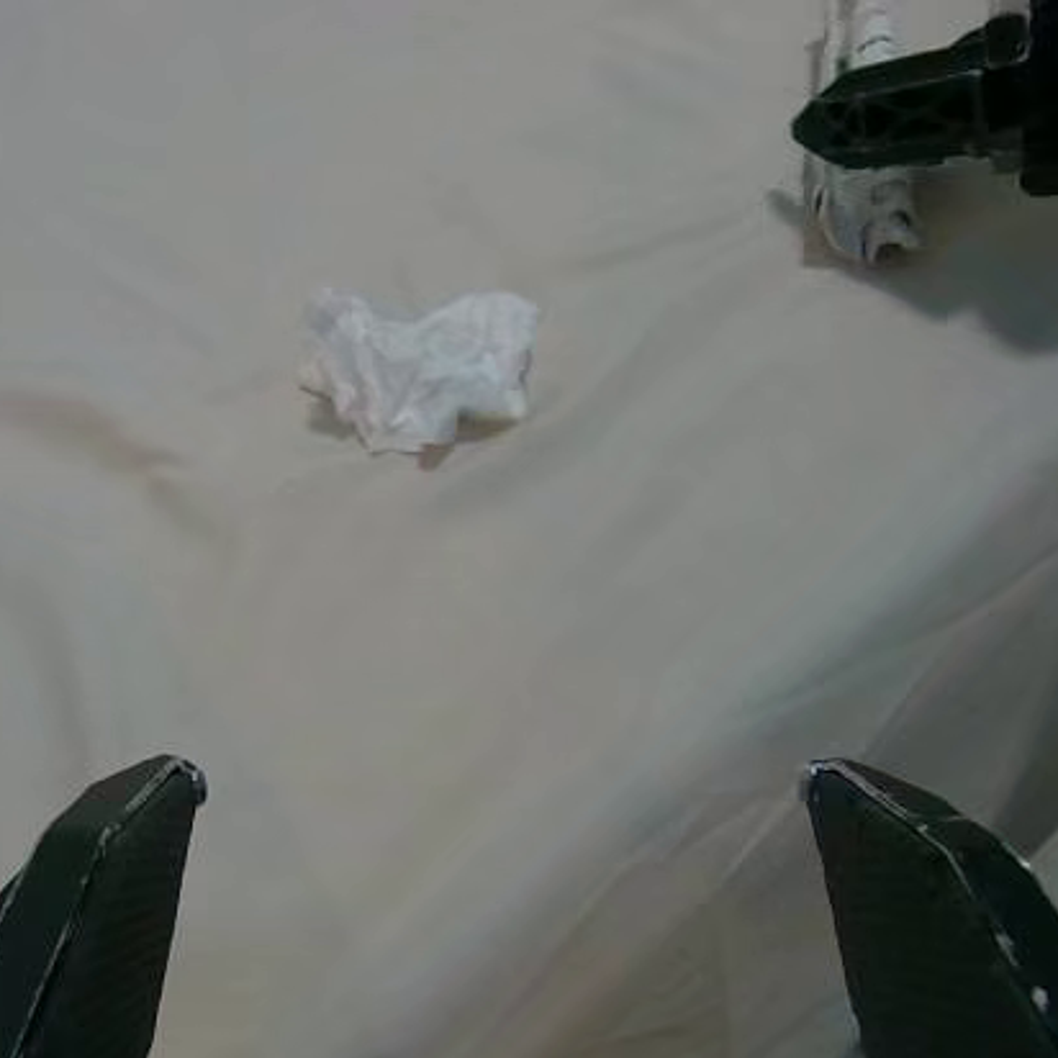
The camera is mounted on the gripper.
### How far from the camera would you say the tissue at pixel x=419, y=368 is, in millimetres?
326 mm

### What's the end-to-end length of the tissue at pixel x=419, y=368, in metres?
0.072 m

